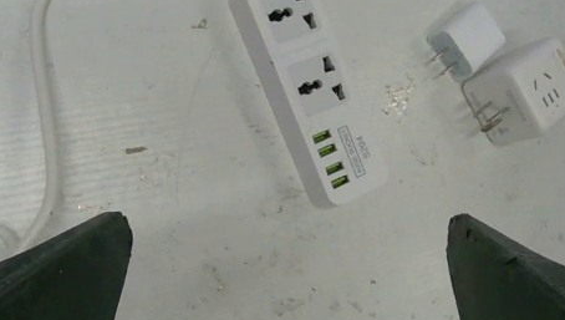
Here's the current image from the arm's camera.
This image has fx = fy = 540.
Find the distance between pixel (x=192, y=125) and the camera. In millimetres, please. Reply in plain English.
The z-distance from the camera to pixel (x=192, y=125) is 348 millimetres.
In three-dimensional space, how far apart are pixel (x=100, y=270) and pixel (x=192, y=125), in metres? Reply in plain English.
The distance of pixel (x=100, y=270) from pixel (x=192, y=125) is about 0.225 metres.
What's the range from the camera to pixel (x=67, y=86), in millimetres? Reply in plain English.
The estimated depth of pixel (x=67, y=86) from the camera is 326 millimetres.
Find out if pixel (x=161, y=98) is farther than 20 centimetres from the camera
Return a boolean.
True
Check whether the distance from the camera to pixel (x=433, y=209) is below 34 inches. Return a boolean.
True
